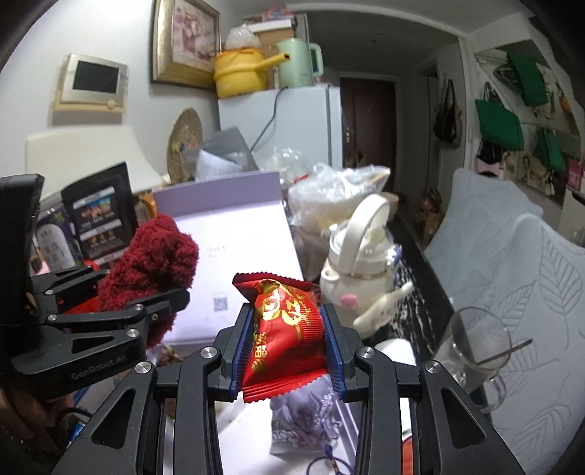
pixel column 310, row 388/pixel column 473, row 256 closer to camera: pixel column 310, row 388
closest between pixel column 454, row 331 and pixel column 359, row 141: pixel column 454, row 331
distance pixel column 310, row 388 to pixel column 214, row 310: 15.4 cm
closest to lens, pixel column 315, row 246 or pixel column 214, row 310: pixel column 214, row 310
